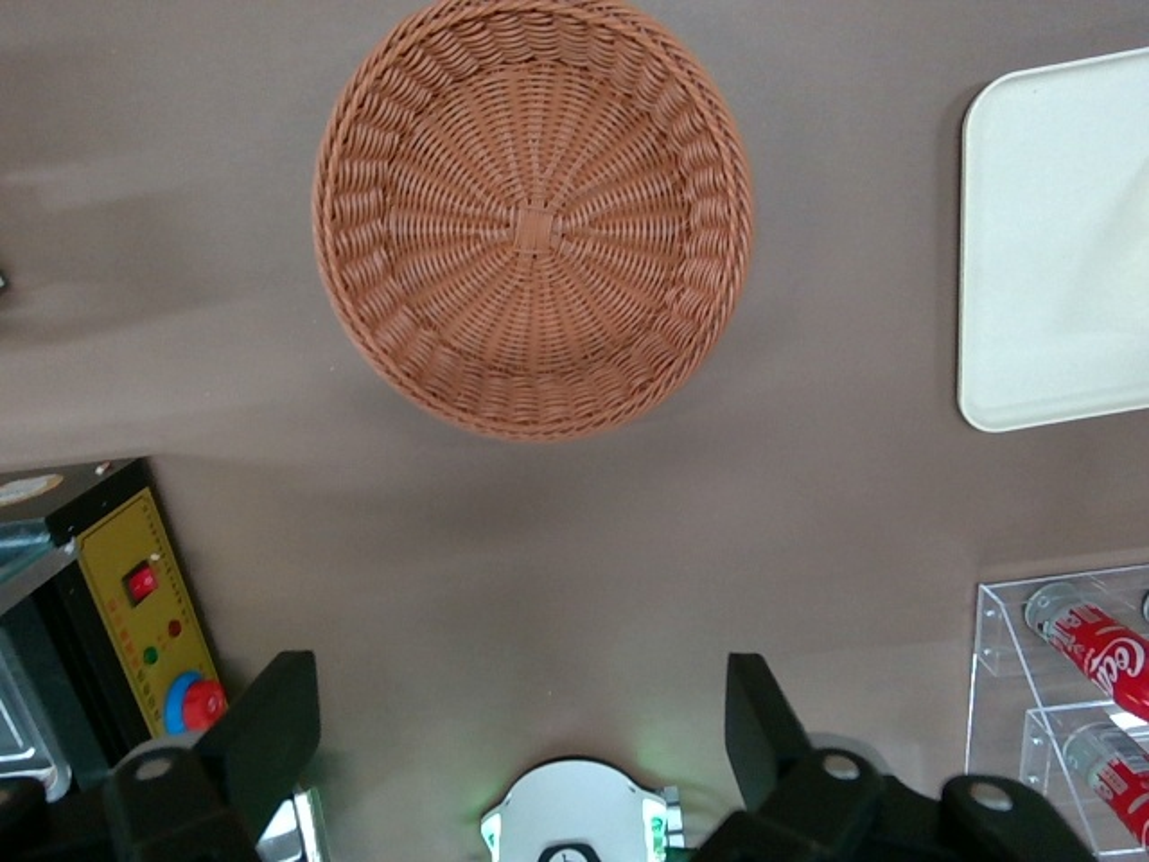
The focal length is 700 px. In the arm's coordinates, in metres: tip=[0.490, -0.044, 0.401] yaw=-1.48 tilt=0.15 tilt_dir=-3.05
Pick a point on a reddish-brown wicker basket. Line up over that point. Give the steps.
Reddish-brown wicker basket: at (534, 218)
Going straight down, the gripper lands at: (560, 350)
Error right in the picture: about -0.017 m
Error up in the picture: about 0.097 m
Picture right, in the arm's axes = (cos(yaw), sin(yaw)) = (cos(-1.48), sin(-1.48)) = (0.091, -0.996)
Picture up, in the arm's axes = (-sin(yaw), cos(yaw)) = (0.996, 0.091)
Move = error right * picture right + error up * picture up = -0.017 * (0.091, -0.996) + 0.097 * (0.996, 0.091) = (0.095, 0.026) m
Goal = tip + move = (0.490, -0.044) + (0.095, 0.026) = (0.585, -0.018) m
Length of the move = sqrt(0.095^2 + 0.026^2) = 0.098 m
Lined up before moving (within 0.02 m)? 0.098 >= 0.02, so no
